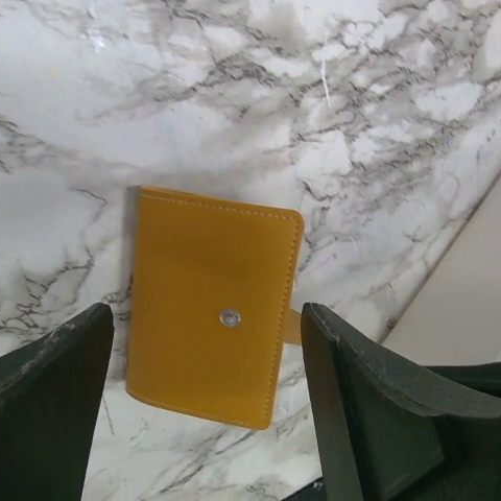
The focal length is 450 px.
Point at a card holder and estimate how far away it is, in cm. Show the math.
Location: (215, 245)
Opposite edges: (204, 418), (222, 200)
Apparent size = sqrt((222 - 204)^2 + (418 - 200)^2) = 219 px
Actual size: about 10.2 cm
Distance = focal length * actual size / apparent size = 450 * 10.2 / 219 = 21.0 cm
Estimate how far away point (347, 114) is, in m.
0.267
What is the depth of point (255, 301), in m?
0.197
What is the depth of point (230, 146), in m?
0.229
